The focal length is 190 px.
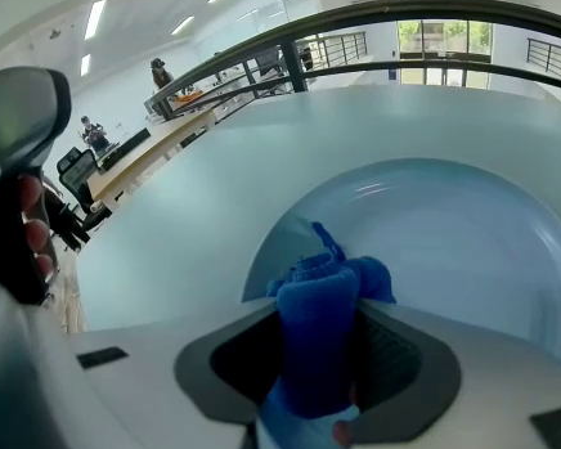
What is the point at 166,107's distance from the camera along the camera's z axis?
1528 millimetres

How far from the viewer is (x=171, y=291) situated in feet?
0.665

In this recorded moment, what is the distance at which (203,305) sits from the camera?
177 millimetres

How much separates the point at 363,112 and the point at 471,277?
1.198 feet

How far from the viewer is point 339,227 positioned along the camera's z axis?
0.168 meters

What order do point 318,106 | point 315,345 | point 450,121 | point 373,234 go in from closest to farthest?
point 315,345
point 373,234
point 450,121
point 318,106

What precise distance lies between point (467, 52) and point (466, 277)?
816.3 cm

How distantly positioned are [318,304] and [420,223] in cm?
12.8

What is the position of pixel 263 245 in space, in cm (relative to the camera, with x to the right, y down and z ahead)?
(-1.4, 1.6, 15.6)

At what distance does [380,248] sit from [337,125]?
27.9 centimetres

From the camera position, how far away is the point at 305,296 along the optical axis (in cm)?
8.1

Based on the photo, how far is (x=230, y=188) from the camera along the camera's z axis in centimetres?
29.7

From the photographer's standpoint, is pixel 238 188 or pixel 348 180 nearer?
pixel 348 180

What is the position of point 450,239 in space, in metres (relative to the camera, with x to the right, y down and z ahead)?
(0.138, 0.017, 0.122)

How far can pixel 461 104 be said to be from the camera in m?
0.246

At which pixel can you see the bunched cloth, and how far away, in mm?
[318,323], 80 mm

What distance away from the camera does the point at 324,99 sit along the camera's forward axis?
46.1cm
